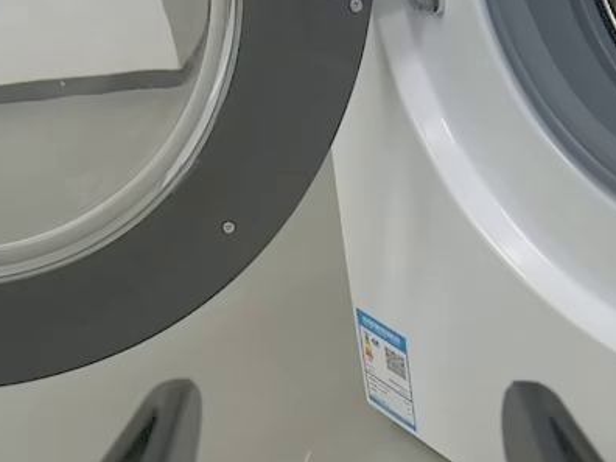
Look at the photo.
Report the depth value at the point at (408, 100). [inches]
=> Around 19.3 in.
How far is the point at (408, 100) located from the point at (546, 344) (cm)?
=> Around 17.7 cm.
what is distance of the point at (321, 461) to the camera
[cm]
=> Around 66.4 cm.
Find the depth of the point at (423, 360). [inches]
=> Around 23.3 in.
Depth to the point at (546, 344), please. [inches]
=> Around 18.3 in.
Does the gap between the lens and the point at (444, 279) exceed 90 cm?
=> No.
